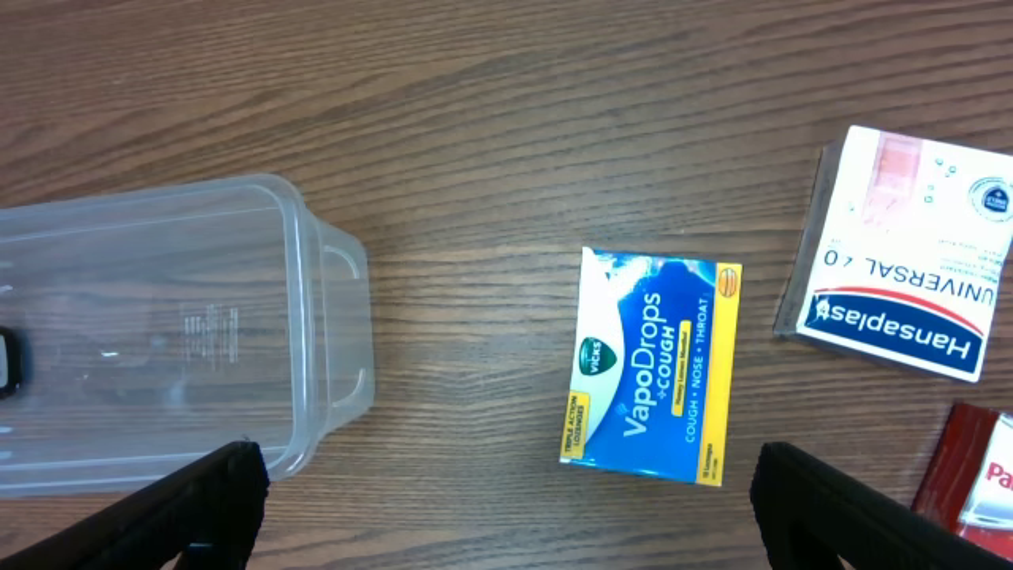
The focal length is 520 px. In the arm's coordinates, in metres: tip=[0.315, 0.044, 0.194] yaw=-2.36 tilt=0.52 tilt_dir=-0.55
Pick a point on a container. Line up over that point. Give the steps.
Container: pixel (184, 290)
Going straight down, the gripper lands at: (551, 372)
Error right in the picture ≈ -0.243 m
Error up in the picture ≈ 0.046 m
Picture right, in the arm's axes = (cos(yaw), sin(yaw)) = (cos(-2.36), sin(-2.36)) = (-0.710, -0.704)
Picture up, in the arm's axes = (-sin(yaw), cos(yaw)) = (0.704, -0.710)
Move = error right × picture right + error up × picture up = -0.243 × (-0.710, -0.704) + 0.046 × (0.704, -0.710) = (0.205, 0.138) m
Target = tip + move = (0.315, 0.044) + (0.205, 0.138) = (0.520, 0.182) m
Distance to move = √(0.205² + 0.138²) = 0.247 m
Already lined up (within 0.02 m)? 0.247 ≥ 0.02, so no
